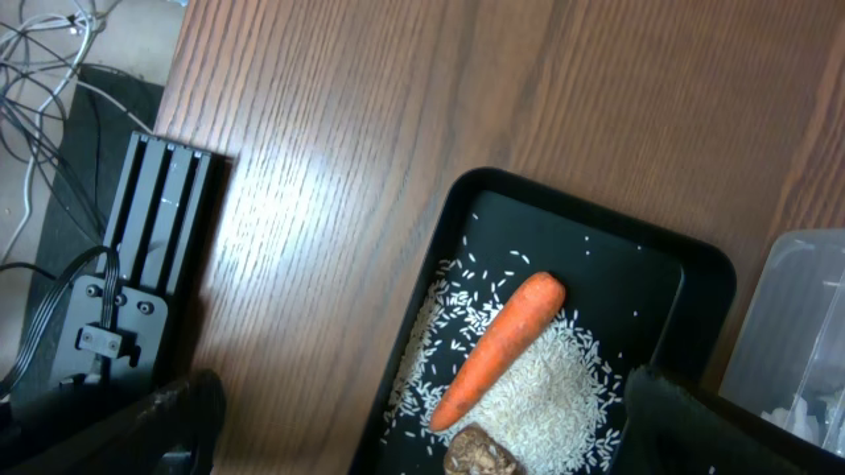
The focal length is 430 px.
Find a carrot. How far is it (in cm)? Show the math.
Pixel: (523, 318)
Edge pixels: (433, 431), (555, 278)
Size in pixels = sqrt((555 - 433)^2 + (431 - 278)^2) = 196 px
Physical size ≈ 13.7 cm
Depth = focal length * physical size / size in pixels = 430 * 13.7 / 196 = 30.1 cm
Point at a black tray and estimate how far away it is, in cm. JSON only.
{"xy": [650, 279], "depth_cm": 29.8}
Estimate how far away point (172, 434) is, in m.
0.08
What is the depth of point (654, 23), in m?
0.29
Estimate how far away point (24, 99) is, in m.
1.08
